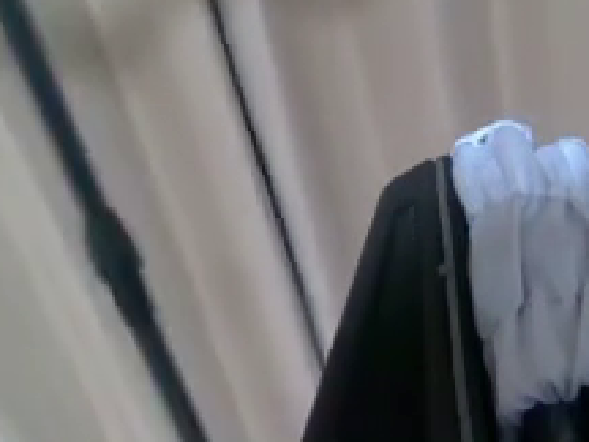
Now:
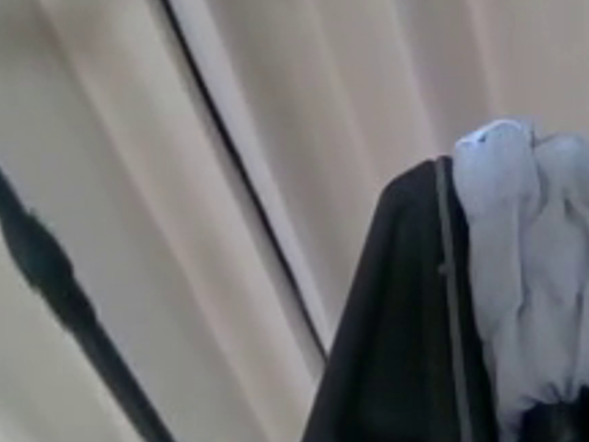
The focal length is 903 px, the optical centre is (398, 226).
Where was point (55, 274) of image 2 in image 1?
[124, 270]
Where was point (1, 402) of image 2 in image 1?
[7, 414]
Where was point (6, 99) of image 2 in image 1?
hidden
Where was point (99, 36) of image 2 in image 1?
[152, 56]
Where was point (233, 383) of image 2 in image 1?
[234, 406]
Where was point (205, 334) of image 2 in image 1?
[213, 355]
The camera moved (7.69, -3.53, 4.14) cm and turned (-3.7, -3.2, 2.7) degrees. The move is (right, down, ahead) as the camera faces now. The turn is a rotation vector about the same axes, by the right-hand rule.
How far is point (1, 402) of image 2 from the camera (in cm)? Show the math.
In image 1: (7, 414)
Lens distortion: small
Corrected for the turn = (7, 414) rotated by (3.7, 3.2, -2.7) degrees = (77, 367)
Disparity in x = 77 − 1 = 76 px
Pixels from centre = 77 − 398 = -321 px
Depth = (focal length × move right − pixels from centre × move ahead) ÷ disparity = (903 × 7.69 − (-321) × 4.14) ÷ 76 = (6944.07 − (-1328.94)) ÷ 76 = 8273.01 ÷ 76 = 108.9 cm
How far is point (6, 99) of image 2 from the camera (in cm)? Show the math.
In image 1: hidden, so can't triangulate
Depth by eye ≈ 83.4 cm
